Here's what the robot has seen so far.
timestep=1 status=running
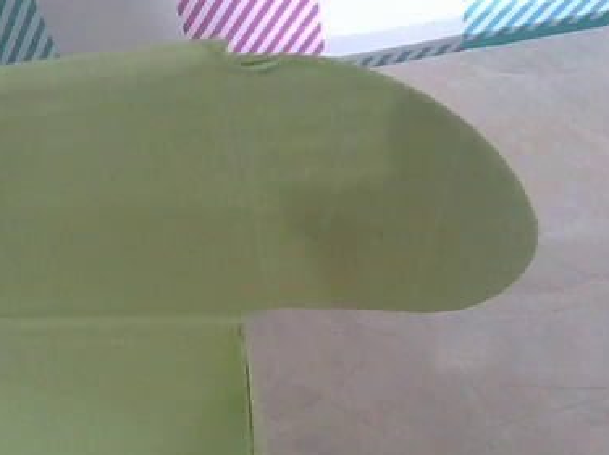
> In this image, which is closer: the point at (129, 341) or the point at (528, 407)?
The point at (129, 341) is closer.
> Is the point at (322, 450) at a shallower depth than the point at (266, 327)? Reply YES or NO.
YES
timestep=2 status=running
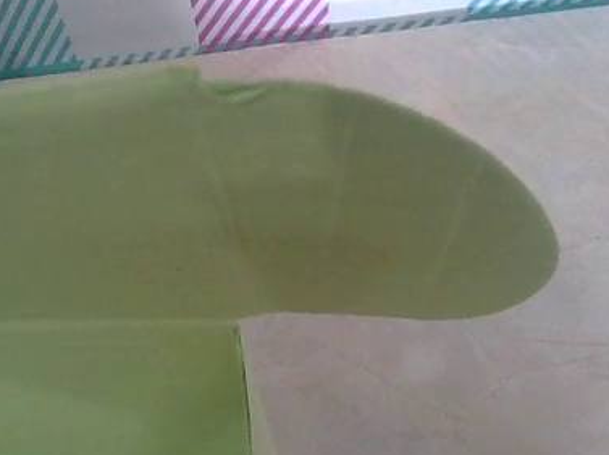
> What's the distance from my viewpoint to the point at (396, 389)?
Its depth is about 0.228 m.
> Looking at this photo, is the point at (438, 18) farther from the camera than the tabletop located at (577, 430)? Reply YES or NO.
YES
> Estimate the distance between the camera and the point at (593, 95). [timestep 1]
Somewhere near 0.355 m.
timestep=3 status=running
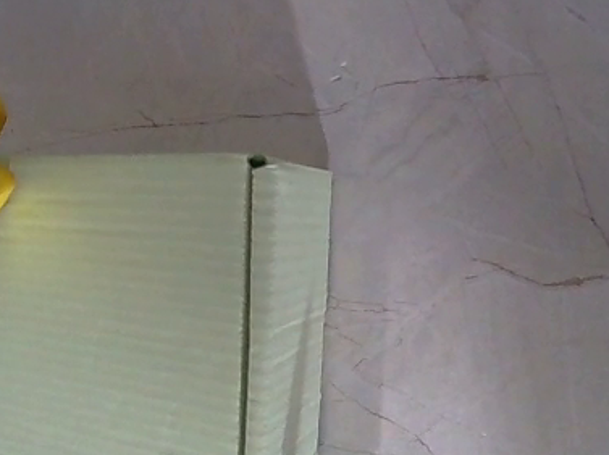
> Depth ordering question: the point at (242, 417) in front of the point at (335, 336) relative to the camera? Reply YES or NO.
YES
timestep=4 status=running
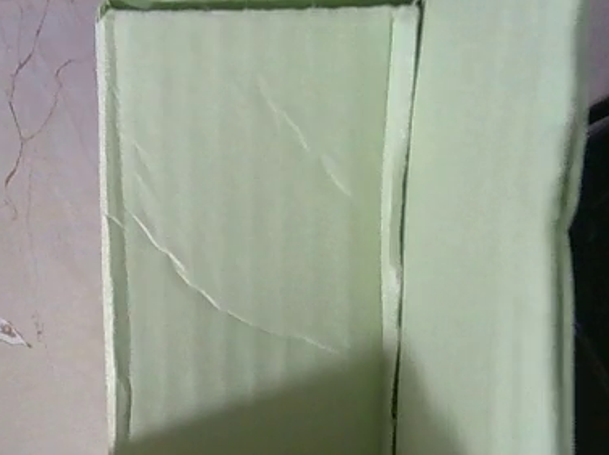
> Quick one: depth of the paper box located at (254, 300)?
It's 0.074 m away.
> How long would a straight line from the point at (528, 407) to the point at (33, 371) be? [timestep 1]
I get 0.191 m.
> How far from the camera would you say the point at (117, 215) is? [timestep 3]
The depth is 0.155 m.
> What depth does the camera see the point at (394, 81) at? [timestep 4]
The point at (394, 81) sits about 0.077 m away.
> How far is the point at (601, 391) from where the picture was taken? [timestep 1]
0.233 m, roughly.
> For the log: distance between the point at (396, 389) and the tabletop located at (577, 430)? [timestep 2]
About 0.060 m apart.
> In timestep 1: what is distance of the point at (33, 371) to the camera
Close to 0.092 m.
